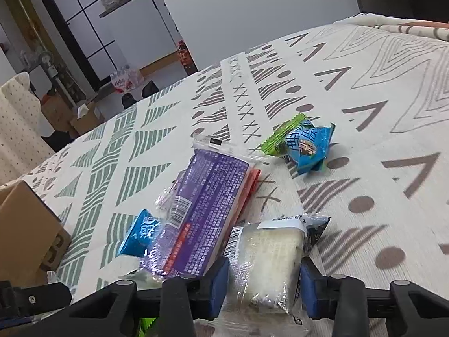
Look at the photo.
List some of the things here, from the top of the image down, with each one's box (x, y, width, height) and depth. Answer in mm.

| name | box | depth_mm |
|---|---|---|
| white plastic bag | [111, 64, 33, 29] | 2212 |
| cardboard box | [41, 95, 36, 42] | 1660 |
| cardboard box | [70, 102, 35, 34] | 1822 |
| blue candy wrapper | [285, 120, 50, 54] | 218 |
| blue candy wrapper | [117, 209, 45, 48] | 207 |

